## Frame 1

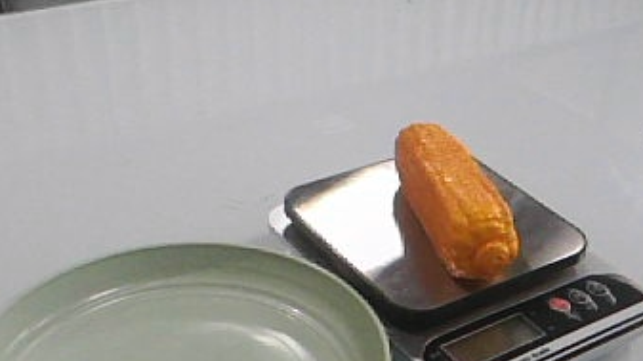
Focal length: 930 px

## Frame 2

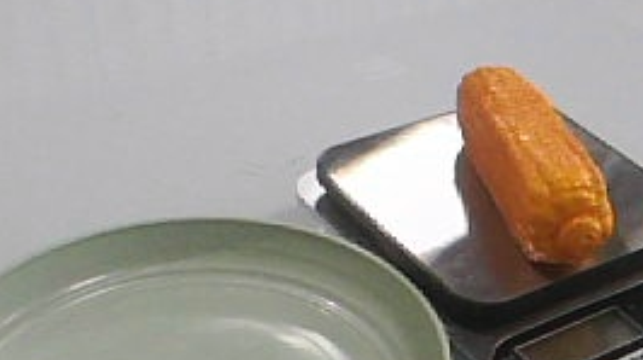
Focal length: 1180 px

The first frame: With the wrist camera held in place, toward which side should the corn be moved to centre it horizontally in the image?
left
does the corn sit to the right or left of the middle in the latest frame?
right
